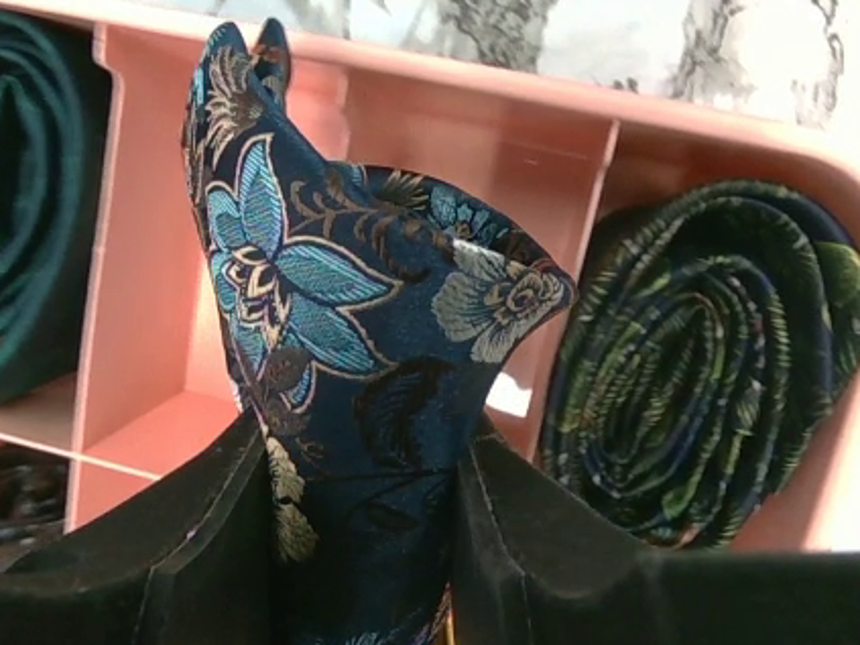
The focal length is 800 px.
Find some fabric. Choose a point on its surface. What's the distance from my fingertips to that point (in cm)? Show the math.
Where the fingertips would meet: pixel (367, 407), depth ~ 14.9 cm
Fabric: pixel (724, 322), depth ~ 18.9 cm
Ahead = object depth - fingertip depth = 18.9 - 14.9 = 4.0 cm
Right of the fingertips ~ 8.3 cm
Down from the fingertips ~ -1.5 cm
Straight-line distance = sqrt(ahead**2 + right**2 + down**2) = sqrt(4.0**2 + 8.3**2 + (-1.5)**2) = 9.3 cm
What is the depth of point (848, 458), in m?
0.163
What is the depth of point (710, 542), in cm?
18.3
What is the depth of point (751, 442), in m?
0.179
